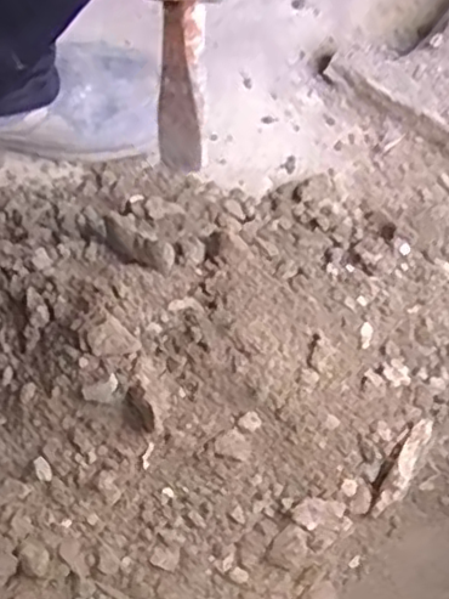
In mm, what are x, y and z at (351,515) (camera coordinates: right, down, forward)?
(86, 145, 486)

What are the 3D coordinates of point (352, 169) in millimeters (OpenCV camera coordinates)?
(107, -106, 651)

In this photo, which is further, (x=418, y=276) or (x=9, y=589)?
(x=418, y=276)

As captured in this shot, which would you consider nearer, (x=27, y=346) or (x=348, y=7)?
(x=27, y=346)

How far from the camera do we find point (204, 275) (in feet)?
1.677

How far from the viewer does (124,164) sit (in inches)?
24.94

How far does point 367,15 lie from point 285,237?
0.265 m

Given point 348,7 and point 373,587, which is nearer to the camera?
point 373,587

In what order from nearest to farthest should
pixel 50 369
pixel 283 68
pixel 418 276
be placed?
pixel 50 369 < pixel 418 276 < pixel 283 68

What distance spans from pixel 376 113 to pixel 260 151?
0.343 ft

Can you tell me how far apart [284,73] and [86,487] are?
41.5cm

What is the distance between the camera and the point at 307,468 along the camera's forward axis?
0.485 m

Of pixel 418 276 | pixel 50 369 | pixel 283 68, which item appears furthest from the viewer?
pixel 283 68

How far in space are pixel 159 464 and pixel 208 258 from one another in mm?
146

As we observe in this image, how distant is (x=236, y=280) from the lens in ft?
1.649

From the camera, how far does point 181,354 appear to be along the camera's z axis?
449mm

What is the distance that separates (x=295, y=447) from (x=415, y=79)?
34.6 cm

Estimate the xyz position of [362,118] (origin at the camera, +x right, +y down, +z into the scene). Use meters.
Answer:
(0.117, -0.151, 0.670)

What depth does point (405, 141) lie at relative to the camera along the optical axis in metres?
0.661

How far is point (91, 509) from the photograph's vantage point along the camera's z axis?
471 mm

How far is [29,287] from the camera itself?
19.83 inches

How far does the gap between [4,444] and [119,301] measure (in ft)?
0.403

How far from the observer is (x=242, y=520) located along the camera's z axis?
479 mm
